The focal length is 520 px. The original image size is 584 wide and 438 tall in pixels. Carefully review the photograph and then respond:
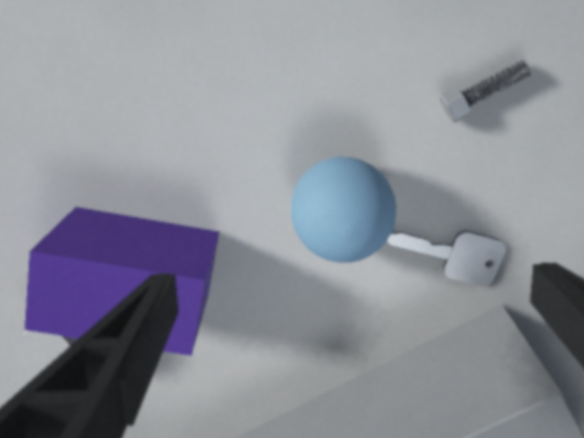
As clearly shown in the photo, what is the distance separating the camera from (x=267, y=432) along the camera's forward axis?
276 millimetres

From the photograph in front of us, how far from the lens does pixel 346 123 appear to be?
218 mm

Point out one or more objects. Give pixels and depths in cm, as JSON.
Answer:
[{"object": "bolt", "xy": [482, 90], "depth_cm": 20.4}, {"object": "ball", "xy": [343, 209], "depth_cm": 19.0}, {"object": "key", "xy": [460, 255], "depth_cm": 24.1}, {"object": "block", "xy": [110, 267], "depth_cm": 19.9}]

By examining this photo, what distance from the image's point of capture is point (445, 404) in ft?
0.75

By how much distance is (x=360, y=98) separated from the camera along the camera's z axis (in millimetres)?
214

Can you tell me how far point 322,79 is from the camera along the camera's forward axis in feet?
0.69

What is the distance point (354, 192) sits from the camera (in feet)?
0.63

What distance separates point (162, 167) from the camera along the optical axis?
227 millimetres
